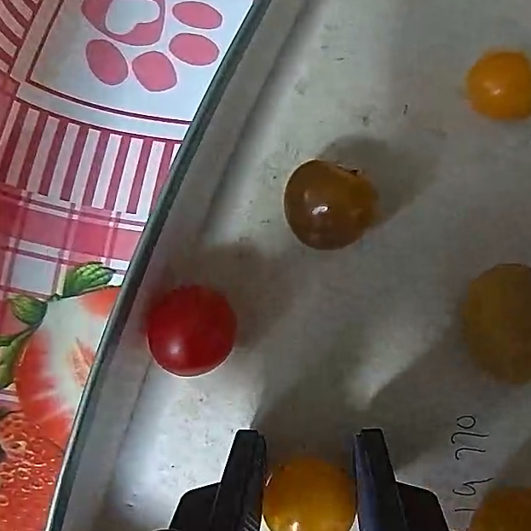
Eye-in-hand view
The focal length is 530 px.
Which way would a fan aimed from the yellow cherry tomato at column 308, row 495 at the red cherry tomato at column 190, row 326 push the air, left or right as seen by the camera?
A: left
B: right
A
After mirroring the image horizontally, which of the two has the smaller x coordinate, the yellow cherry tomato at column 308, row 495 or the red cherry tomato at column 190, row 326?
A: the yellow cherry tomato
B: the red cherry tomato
A
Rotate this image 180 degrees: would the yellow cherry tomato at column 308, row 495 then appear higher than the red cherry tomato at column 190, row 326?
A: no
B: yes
B
